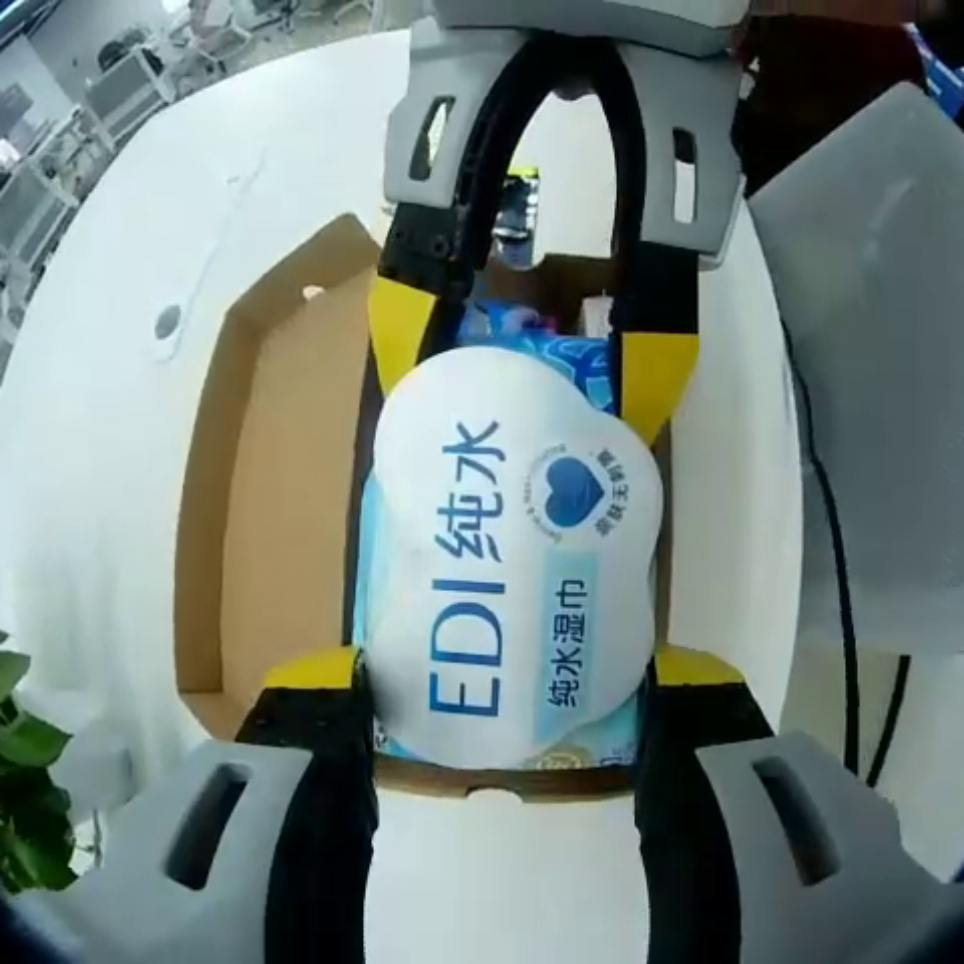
Say the depth of the brown cardboard shoe box at (280, 456). Measure in inches.
9.5 inches
Depth to the wipes pack at (517, 501), please. Measure in inches.
4.0 inches
What's the 3D distance the wipes pack at (517, 501) to the brown cardboard shoe box at (280, 456) in inches?
7.8 inches
